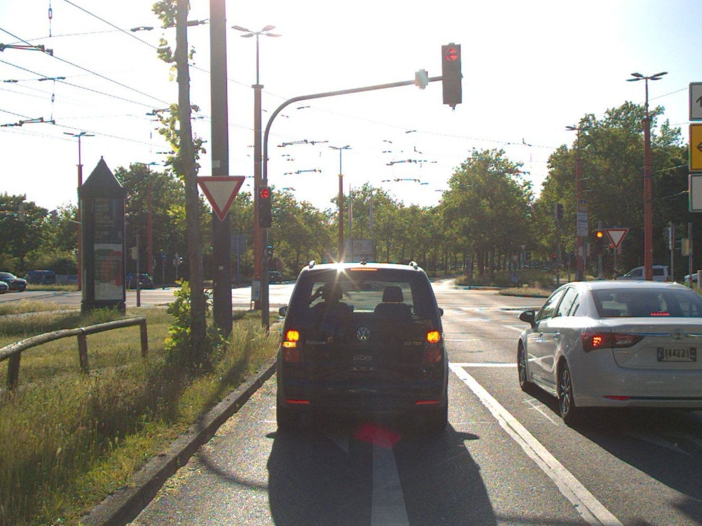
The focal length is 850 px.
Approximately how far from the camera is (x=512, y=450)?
758 cm

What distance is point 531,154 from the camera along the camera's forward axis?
34094mm

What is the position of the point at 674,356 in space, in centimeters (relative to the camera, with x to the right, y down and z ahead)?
(311, 86, 811)

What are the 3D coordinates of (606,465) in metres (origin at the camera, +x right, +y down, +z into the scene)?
(2.08, 1.57, 6.89)

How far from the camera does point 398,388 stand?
787cm

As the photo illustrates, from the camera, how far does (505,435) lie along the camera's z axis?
26.5 feet

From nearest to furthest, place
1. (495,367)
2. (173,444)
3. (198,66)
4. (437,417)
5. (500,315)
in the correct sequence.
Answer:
(173,444), (437,417), (198,66), (495,367), (500,315)

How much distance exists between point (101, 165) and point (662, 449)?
26313mm

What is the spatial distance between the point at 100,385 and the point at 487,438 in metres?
3.99

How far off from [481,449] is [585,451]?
3.03ft

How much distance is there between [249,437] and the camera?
8008 millimetres

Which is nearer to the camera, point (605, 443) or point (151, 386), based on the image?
point (605, 443)

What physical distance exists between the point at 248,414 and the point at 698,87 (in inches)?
688

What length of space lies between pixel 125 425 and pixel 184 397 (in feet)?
4.62

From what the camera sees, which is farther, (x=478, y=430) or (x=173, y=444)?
(x=478, y=430)

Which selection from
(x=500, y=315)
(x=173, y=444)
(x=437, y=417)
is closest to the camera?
(x=173, y=444)

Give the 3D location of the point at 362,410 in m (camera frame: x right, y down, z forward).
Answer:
(0.11, 1.36, 8.17)

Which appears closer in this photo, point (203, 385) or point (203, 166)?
point (203, 385)

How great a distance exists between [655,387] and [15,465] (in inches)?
221

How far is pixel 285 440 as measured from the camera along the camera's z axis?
7991mm

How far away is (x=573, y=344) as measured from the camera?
8.89 m

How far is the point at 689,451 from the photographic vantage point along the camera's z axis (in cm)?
744

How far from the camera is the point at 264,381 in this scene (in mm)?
11763
